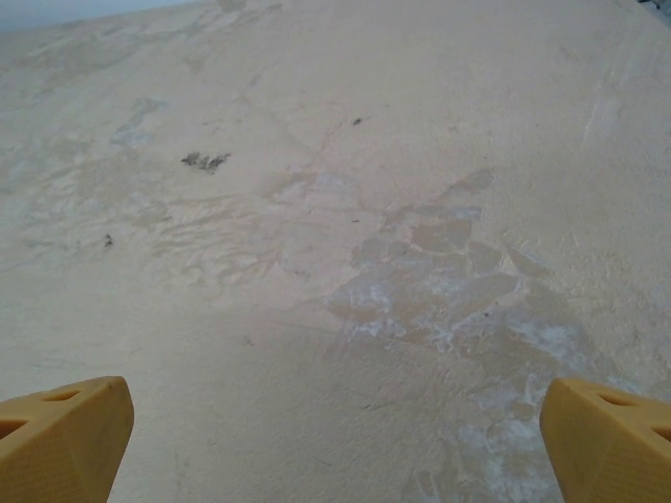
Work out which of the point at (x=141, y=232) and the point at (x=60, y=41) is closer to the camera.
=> The point at (x=141, y=232)
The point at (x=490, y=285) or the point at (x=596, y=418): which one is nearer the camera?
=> The point at (x=596, y=418)
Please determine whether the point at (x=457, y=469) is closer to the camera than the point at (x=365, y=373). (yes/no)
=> Yes
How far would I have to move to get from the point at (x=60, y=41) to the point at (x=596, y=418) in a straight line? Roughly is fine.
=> 53 cm
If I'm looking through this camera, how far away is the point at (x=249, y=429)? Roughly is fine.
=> 15 cm
